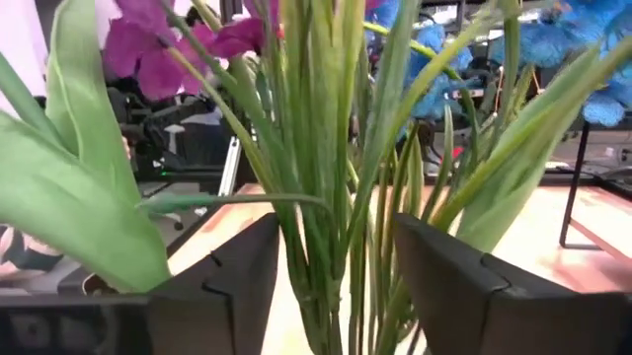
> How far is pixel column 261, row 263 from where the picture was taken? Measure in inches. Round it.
I'd estimate 3 inches.
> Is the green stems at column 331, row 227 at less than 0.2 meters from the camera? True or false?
True
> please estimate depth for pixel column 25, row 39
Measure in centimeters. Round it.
Roughly 319 centimeters from the viewpoint.
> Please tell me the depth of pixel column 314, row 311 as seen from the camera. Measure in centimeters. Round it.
I'd say 12 centimeters.
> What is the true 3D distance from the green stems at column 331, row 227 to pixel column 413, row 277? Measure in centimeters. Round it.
Approximately 3 centimeters.
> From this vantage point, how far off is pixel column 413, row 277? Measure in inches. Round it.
Maybe 4 inches.
